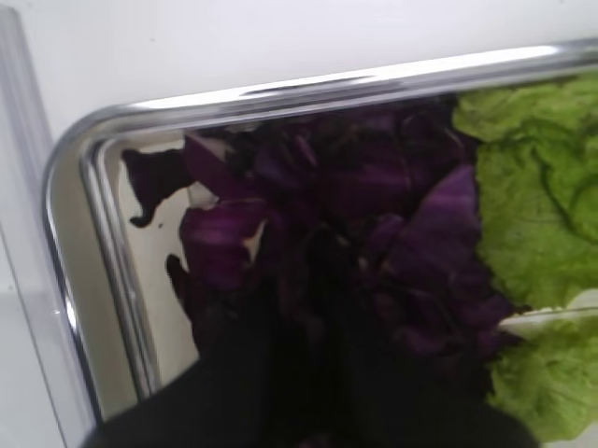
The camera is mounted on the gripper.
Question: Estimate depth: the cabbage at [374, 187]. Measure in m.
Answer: 0.122 metres

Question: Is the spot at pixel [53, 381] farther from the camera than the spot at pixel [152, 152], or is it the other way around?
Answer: The spot at pixel [53, 381]

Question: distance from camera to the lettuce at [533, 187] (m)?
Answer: 0.128 metres

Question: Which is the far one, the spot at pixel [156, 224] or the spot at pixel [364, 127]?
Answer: The spot at pixel [156, 224]

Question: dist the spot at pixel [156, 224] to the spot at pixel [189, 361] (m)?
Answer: 0.053 metres

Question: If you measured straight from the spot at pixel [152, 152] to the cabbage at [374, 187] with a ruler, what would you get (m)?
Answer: 0.060 metres

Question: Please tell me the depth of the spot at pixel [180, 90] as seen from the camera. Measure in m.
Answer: 0.147 metres

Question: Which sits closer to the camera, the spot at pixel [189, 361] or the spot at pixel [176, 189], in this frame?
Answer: The spot at pixel [176, 189]

